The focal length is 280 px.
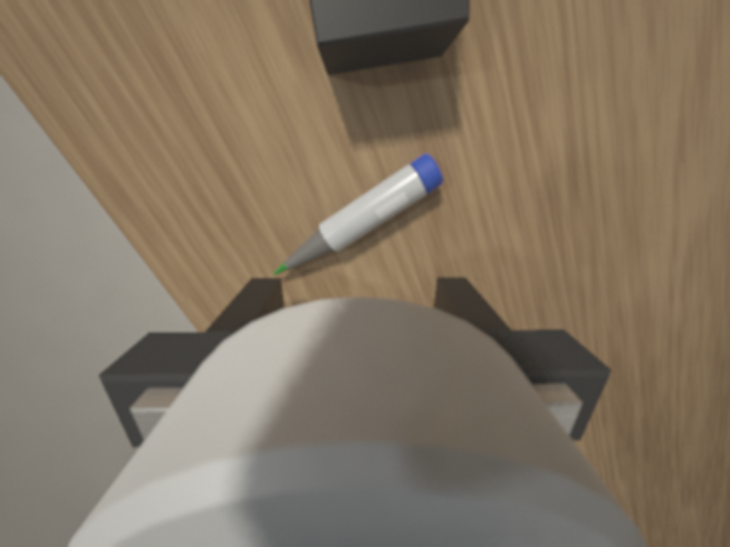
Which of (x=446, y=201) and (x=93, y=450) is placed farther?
(x=93, y=450)

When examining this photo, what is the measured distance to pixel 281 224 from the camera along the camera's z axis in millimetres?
134

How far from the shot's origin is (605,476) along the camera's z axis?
0.689ft

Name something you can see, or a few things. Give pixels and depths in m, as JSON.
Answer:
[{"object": "marker", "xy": [369, 211], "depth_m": 0.118}]

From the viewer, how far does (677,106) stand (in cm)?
12.0

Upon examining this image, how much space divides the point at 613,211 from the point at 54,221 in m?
1.556

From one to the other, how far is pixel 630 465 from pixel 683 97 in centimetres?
24.1

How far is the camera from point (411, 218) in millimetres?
135

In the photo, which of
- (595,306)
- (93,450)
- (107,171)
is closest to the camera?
(107,171)

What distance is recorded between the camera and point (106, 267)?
109.8 cm

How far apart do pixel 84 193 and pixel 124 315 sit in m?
0.500

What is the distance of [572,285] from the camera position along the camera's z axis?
150 millimetres

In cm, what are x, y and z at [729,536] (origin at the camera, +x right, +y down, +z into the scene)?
(31.9, 23.0, 24.4)

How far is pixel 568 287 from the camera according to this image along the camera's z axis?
15.0 cm

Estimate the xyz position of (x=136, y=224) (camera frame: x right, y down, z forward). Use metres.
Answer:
(-0.109, -0.023, 0.133)

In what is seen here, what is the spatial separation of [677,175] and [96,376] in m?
1.887

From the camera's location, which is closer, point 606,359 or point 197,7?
point 197,7

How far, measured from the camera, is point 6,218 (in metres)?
1.021
